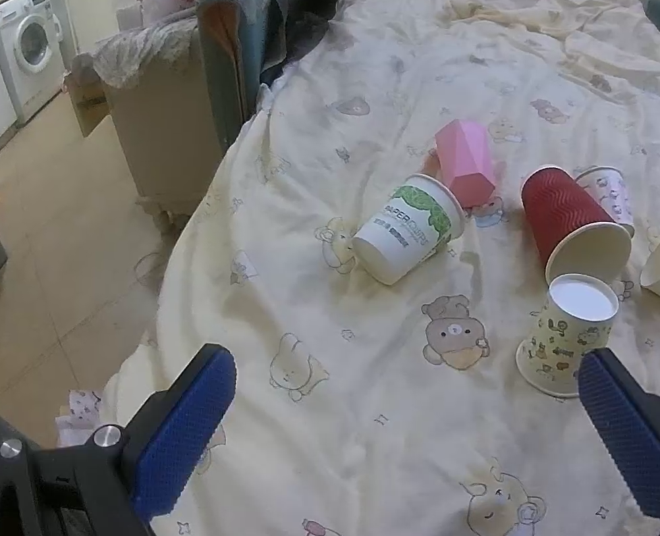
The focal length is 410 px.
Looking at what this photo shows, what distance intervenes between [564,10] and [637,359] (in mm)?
1235

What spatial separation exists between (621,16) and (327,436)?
141.7 centimetres

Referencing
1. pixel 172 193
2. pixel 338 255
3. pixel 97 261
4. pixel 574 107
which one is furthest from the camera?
pixel 97 261

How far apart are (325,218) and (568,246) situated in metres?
0.218

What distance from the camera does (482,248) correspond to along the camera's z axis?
367 mm

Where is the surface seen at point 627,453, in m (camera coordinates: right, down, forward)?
(0.063, 0.044, 0.066)

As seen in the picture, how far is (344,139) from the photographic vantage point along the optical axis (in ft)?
1.470

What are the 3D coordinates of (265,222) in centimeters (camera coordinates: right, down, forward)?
(-5.8, -4.0, 35.7)

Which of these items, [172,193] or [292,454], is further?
[172,193]

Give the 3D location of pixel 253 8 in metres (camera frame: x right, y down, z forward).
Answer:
(-0.130, -0.377, 0.509)

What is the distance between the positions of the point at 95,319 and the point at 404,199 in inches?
38.37

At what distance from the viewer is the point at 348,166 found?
43.1 cm

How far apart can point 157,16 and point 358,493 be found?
96.0 centimetres

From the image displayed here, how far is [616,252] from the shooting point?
29.1 cm

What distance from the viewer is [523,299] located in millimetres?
321

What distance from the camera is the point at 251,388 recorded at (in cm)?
25.7

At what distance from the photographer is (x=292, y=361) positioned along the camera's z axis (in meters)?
0.268

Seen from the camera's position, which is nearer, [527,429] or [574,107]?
[527,429]

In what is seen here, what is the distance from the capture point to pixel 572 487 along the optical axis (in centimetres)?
20.1

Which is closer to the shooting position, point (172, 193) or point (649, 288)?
point (649, 288)

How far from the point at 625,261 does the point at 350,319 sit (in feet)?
0.825

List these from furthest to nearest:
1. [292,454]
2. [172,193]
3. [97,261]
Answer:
1. [97,261]
2. [172,193]
3. [292,454]

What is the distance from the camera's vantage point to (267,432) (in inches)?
9.13
